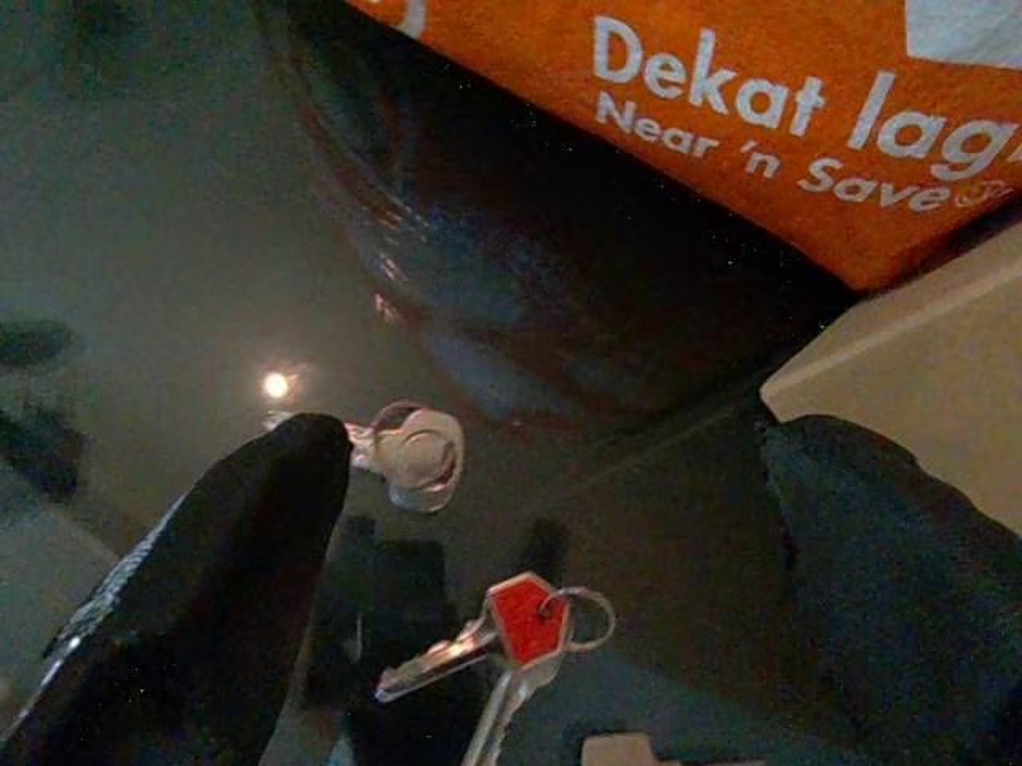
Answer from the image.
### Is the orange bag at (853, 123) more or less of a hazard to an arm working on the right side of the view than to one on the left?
more

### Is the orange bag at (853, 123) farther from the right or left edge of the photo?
left

